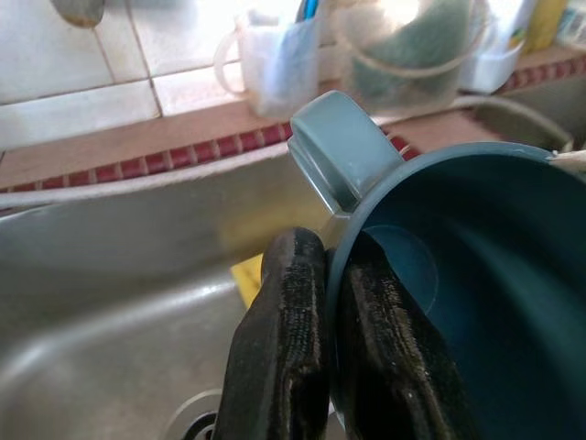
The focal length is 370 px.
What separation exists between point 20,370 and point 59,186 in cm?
16.8

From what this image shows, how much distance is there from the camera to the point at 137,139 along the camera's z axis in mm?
319

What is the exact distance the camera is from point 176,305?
35.7 centimetres

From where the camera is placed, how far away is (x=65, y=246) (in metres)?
0.291

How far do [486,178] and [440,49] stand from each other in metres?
0.240

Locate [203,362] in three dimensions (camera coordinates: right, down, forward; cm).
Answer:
(-8.3, 13.1, 33.1)

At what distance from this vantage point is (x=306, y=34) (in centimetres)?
28.6

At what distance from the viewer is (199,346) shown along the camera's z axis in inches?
13.36

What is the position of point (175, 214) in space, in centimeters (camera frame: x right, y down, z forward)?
(-10.1, -0.2, 31.1)

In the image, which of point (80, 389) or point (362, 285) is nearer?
point (362, 285)

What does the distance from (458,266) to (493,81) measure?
291 millimetres

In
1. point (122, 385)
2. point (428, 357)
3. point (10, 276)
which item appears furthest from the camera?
point (122, 385)

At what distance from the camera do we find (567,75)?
1.291 ft

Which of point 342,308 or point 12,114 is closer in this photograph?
point 342,308

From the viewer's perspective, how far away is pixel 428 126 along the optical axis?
1.024 feet

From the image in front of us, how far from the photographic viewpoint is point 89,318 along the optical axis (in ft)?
1.108

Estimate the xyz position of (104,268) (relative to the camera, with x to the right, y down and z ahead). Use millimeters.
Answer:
(-165, 44, 319)

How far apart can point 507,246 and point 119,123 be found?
334mm

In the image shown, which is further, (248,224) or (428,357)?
(248,224)

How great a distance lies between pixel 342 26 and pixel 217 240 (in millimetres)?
210

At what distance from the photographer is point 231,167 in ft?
0.964

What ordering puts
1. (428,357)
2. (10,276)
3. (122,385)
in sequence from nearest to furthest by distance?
(428,357) → (10,276) → (122,385)

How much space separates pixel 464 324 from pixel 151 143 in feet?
0.921
